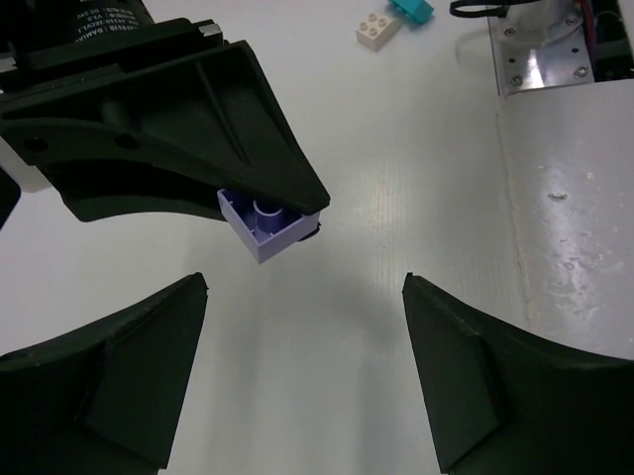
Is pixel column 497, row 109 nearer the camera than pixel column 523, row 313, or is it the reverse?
Pixel column 523, row 313 sits closer.

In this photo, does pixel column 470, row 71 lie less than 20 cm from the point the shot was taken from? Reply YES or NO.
NO

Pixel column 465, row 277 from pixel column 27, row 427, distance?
The distance is about 34.9 cm.

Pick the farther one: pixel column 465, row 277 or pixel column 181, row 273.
I'd go with pixel column 181, row 273.

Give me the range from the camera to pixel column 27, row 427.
Looks like 6.1 cm.

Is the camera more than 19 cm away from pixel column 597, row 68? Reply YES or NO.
YES

